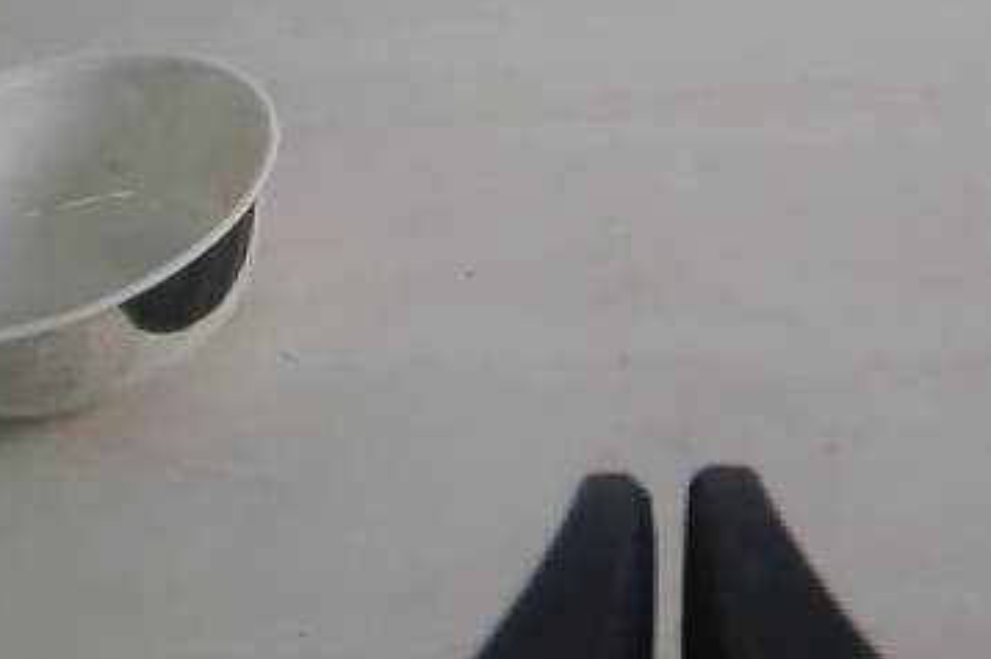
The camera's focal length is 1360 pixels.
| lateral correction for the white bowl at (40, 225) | left |
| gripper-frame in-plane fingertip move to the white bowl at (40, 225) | left: 0.186 m, down: 0.078 m |
